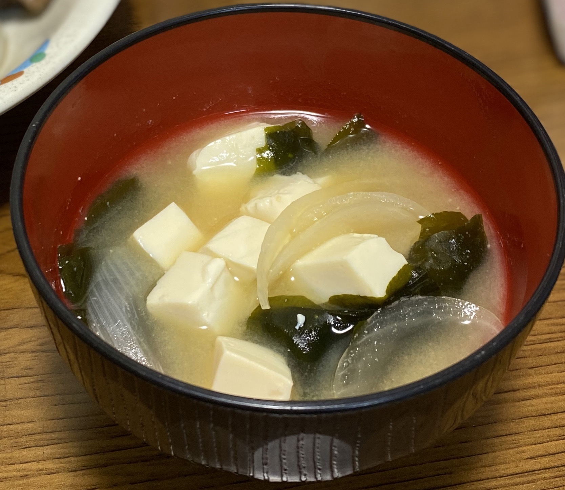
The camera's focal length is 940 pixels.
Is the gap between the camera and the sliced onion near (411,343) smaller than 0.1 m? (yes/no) No
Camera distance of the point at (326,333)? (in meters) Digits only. 0.200
